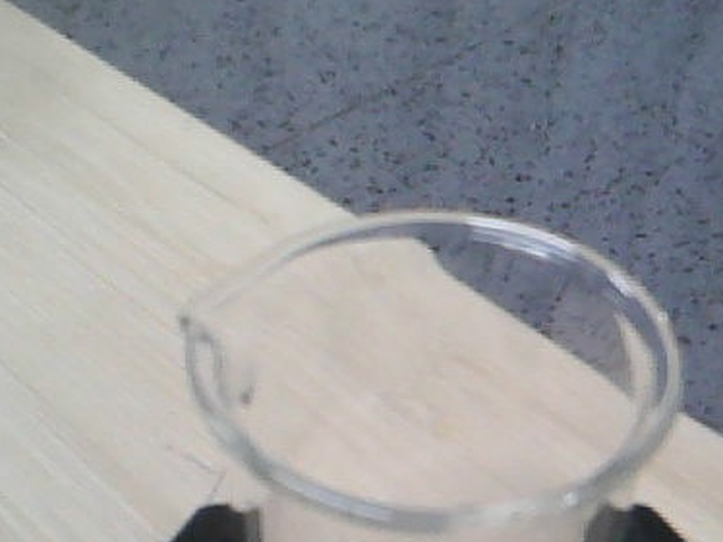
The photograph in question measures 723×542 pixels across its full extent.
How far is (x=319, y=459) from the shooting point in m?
0.152

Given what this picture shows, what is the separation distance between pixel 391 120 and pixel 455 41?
0.054m

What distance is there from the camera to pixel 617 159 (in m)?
0.269

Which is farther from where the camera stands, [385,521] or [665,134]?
[665,134]

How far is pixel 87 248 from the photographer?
206 millimetres

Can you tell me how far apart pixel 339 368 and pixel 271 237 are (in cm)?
5.9

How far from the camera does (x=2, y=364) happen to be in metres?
0.181

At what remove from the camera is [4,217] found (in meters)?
0.213

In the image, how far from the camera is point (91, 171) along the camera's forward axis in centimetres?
22.6

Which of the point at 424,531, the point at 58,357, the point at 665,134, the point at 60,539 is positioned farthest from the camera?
the point at 665,134

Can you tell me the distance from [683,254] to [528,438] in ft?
0.343

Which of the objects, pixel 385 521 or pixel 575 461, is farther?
pixel 575 461

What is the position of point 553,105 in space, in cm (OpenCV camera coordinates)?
(5.9, -5.1, 29.0)

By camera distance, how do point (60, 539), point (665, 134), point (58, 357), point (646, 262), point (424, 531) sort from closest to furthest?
point (424, 531)
point (60, 539)
point (58, 357)
point (646, 262)
point (665, 134)

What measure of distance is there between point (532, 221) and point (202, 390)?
114 mm

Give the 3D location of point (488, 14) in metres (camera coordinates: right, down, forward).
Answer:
(0.044, -0.089, 0.333)

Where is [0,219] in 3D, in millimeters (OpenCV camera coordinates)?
(-77, -11, 213)

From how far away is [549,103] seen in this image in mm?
291

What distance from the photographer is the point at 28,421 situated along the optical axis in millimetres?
171

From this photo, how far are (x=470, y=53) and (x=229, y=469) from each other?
0.632ft

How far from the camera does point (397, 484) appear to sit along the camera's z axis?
5.95 inches

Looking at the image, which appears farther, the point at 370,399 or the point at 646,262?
the point at 646,262

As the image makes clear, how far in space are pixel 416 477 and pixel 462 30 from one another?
209 millimetres
